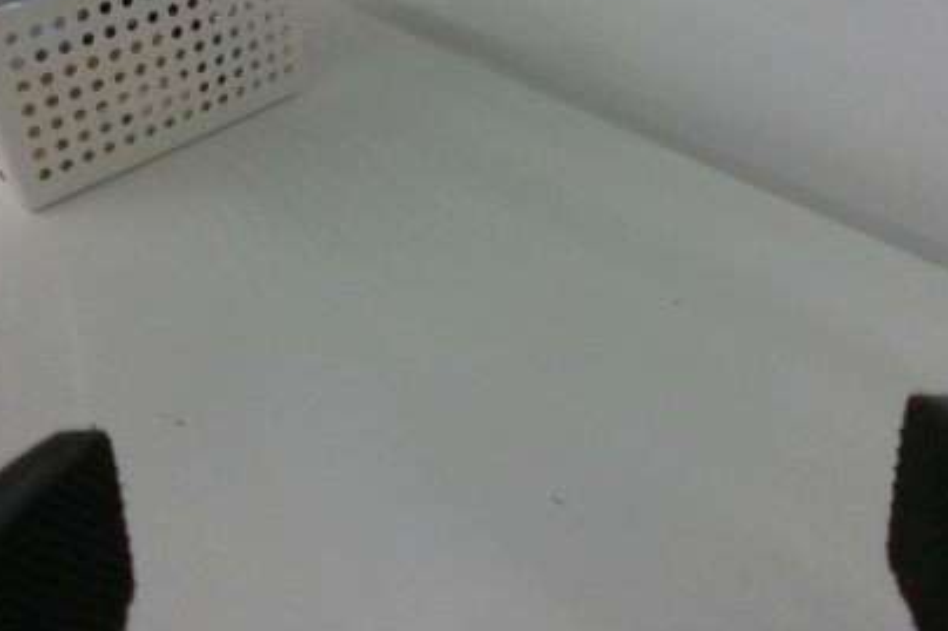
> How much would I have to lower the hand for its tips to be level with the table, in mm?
304
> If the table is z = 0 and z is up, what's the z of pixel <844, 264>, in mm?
0
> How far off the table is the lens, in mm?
401
